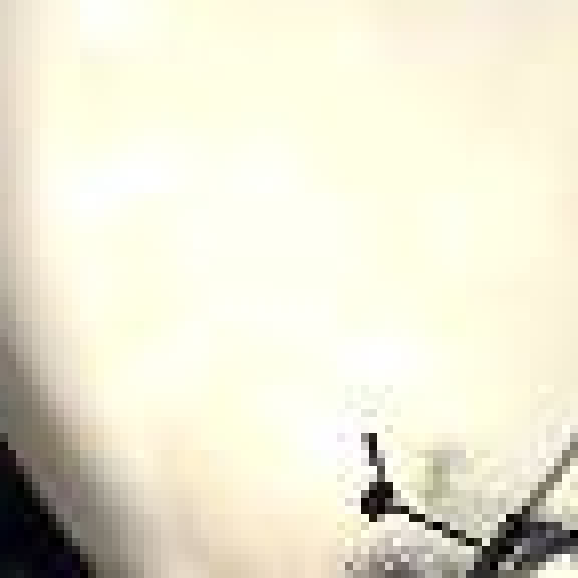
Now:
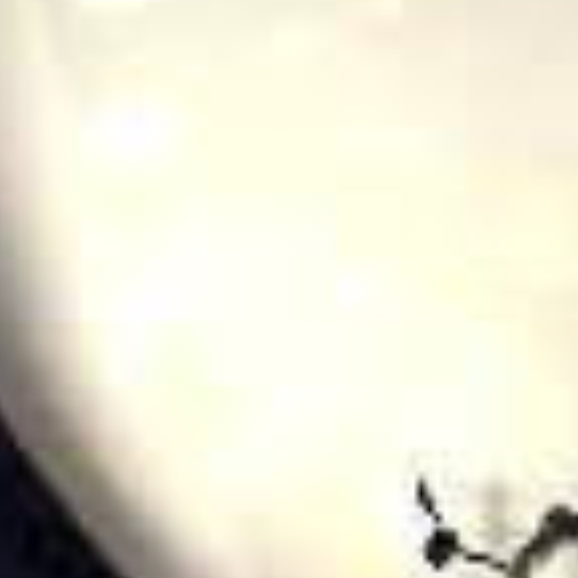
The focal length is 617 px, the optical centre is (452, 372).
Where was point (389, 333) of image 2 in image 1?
[372, 276]
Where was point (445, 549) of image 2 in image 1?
[381, 503]
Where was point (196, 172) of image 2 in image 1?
[200, 68]
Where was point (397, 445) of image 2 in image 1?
[334, 382]
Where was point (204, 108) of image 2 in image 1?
[227, 2]
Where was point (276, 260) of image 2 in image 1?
[267, 178]
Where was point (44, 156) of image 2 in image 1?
[30, 19]
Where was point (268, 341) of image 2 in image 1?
[238, 259]
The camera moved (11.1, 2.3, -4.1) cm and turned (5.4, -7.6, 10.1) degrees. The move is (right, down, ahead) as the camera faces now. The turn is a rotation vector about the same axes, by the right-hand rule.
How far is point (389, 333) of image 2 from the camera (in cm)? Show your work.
Match in image 1: (372, 276)
Lens distortion: small
With the camera's turn undone = (372, 276) rotated by (-5.4, 7.6, -10.1) degrees = (444, 343)
Parallax in x = 444 − 389 = 55 px
Pixels from centre = 444 − 452 = -8 px
Depth = (focal length × move right − pixels from centre × move ahead) ÷ parallax = (617 × 11.1 − (-8) × (-4.1)) ÷ 55 = (6848.7 − 32.8) ÷ 55 = 6815.9 ÷ 55 = 123.9 cm
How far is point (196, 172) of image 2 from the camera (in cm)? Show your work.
Match in image 1: (200, 68)
Lens distortion: too large to triangulate
Estimated depth ≈ 116.7 cm
